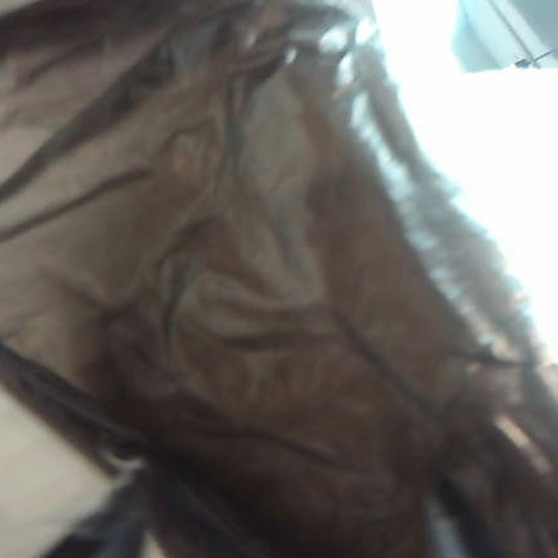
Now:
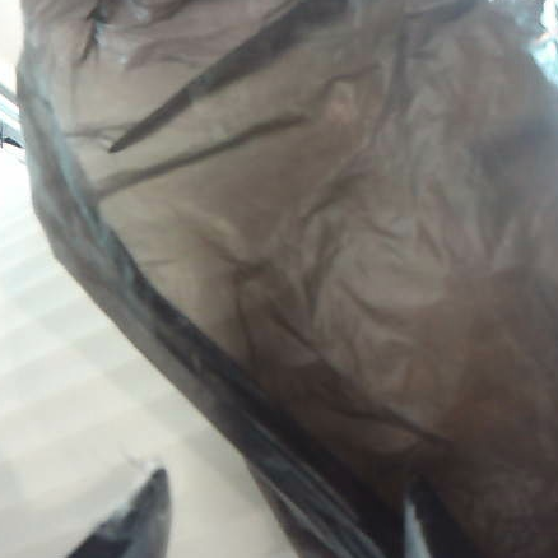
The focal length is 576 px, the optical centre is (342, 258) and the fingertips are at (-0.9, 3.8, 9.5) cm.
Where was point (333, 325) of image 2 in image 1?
[187, 356]
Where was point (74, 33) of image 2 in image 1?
out of view
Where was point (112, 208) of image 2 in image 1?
out of view
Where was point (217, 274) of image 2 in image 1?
[85, 320]
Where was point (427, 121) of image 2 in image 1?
[256, 170]
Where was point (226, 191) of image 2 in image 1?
[84, 244]
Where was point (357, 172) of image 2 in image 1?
[205, 217]
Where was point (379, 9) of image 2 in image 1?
[204, 69]
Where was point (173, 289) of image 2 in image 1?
[43, 338]
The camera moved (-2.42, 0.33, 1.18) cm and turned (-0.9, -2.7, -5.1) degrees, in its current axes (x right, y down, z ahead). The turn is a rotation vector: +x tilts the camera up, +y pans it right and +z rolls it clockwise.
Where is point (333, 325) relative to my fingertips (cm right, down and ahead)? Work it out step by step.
In image 1: (187, 356)
Lens distortion: small
With the camera's turn undone = (187, 356) rotated by (0.9, 2.7, 5.1) degrees = (209, 333)
Shift in x = 209 - 333 = -124 px
Pixels from centre = 209 - 342 = -133 px
Depth = (focal length * move right - pixels from centre * move ahead) / shift = (576 * (-2.42) - (-133) * 1.18) / (-124) = (-1393.92 - (-156.94)) / (-124) = -1236.98 / (-124) = 10.0 cm
Right of the camera = (x - centre x) * depth / focal length = (333 - 342) * 10.0 / 576 = -0.2 cm
Down from the camera = (y - centre y) * depth / focal length = (325 - 258) * 10.0 / 576 = 1.2 cm
From the fingertips = (right, down, depth) - fingertips = (-0.2, 1.2, 10.0) - (-0.9, 3.8, 9.5) = (0.7, -2.6, 0.5) cm
Would closing now pinch that exact spot? no
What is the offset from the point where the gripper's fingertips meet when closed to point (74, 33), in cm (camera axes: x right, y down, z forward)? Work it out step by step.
In image 1: out of view, so can't triangulate
Depth ≈ 12.0 cm
Right of the camera = (x - centre x) * depth / focal length = (74 - 342) * 12.0 / 576 = -5.6 cm
Down from the camera = (y - centre y) * depth / focal length = (33 - 258) * 12.0 / 576 = -4.7 cm
From the fingertips = (right, down, depth) - fingertips = (-5.6, -4.7, 12.0) - (-0.9, 3.8, 9.5) = (-4.7, -8.5, 2.5) cm
Would closing now pinch that exact spot? no
